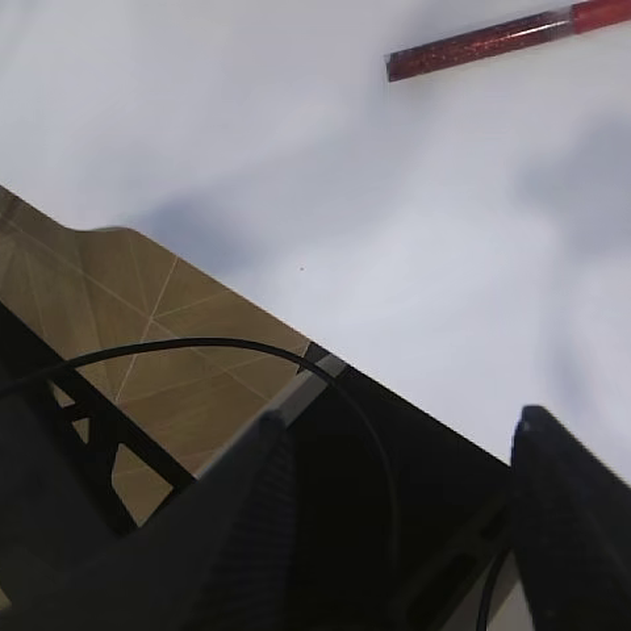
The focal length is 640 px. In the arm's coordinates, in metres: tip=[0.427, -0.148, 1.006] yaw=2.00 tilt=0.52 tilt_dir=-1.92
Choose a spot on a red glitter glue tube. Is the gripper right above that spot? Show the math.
Red glitter glue tube: pixel (546, 26)
Spot straight below the gripper: (552, 311)
Gap right in the image ≈ -0.005 m
Gap up in the image ≈ 0.140 m
Image right, in the arm's axes = (cos(yaw), sin(yaw)) = (cos(2.00), sin(2.00)) = (-0.416, 0.909)
Image up, in the arm's axes = (-sin(yaw), cos(yaw)) = (-0.909, -0.416)
Move = gap right × image right + gap up × image up = -0.005 × (-0.416, 0.909) + 0.140 × (-0.909, -0.416) = (-0.125, -0.063) m
Target = tip + move = (0.427, -0.148) + (-0.125, -0.063) = (0.302, -0.211) m
Length of the move = √((-0.125)² + (-0.063)²) = 0.140 m
Lined up (within 0.02 m)? 0.140 ≥ 0.02, so no
